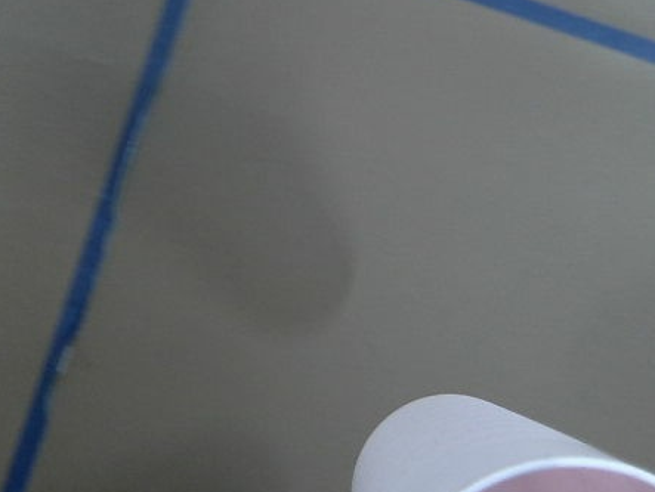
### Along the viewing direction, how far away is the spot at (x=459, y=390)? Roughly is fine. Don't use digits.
thirty-two centimetres

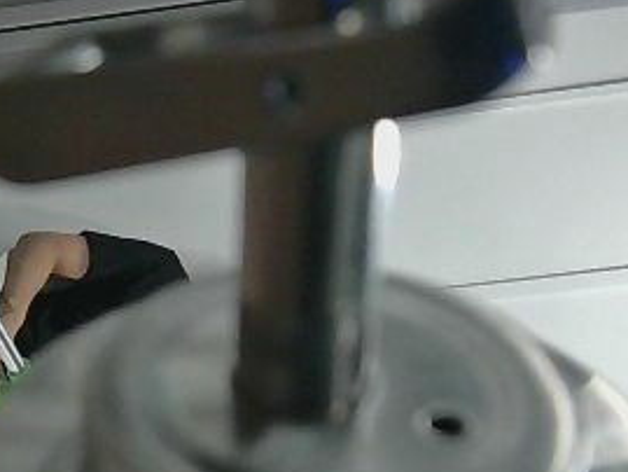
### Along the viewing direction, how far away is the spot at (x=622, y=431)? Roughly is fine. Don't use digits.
fourteen centimetres

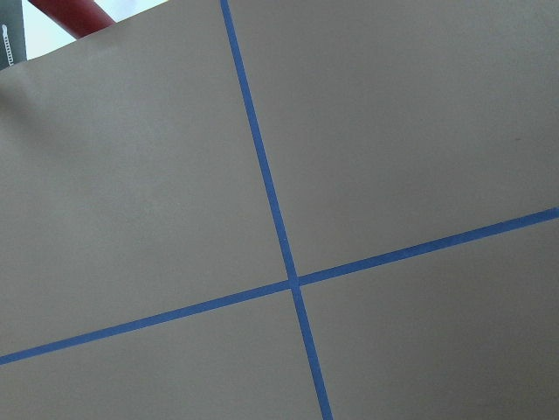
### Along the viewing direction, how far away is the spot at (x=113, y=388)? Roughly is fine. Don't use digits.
forty-six centimetres

